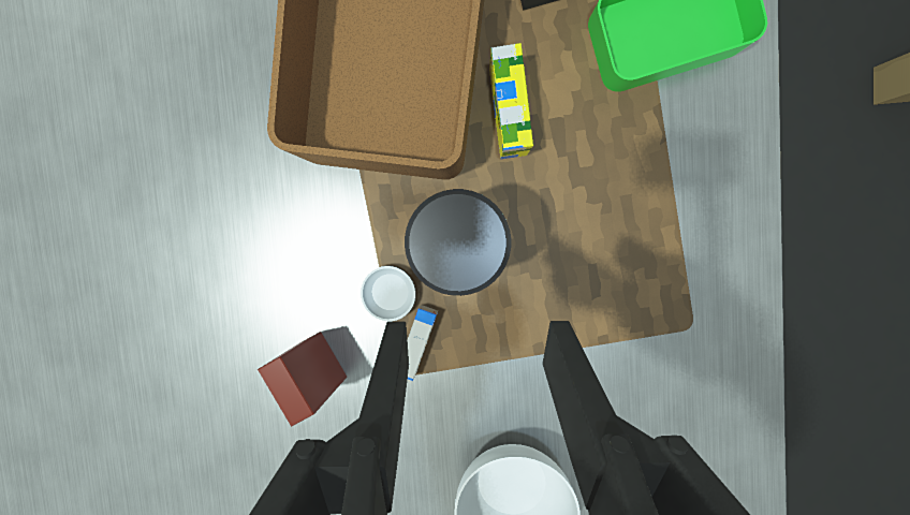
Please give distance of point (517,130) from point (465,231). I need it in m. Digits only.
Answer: 0.117
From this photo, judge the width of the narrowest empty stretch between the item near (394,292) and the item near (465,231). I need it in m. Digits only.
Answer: 0.024
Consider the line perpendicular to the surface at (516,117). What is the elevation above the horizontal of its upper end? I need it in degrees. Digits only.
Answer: 90
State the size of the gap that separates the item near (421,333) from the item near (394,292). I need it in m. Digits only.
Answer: 0.006
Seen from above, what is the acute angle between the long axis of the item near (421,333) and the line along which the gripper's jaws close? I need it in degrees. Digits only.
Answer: 71
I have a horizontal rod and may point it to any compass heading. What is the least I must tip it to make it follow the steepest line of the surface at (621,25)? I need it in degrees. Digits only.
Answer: 0
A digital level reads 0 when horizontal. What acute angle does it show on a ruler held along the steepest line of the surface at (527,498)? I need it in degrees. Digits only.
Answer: 0
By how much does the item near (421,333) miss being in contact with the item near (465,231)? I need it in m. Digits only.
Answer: 0.037
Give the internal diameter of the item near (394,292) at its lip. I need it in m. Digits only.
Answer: 0.049
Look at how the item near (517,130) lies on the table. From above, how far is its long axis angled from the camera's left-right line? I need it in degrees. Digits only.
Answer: 82
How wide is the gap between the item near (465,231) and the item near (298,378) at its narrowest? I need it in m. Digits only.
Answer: 0.133
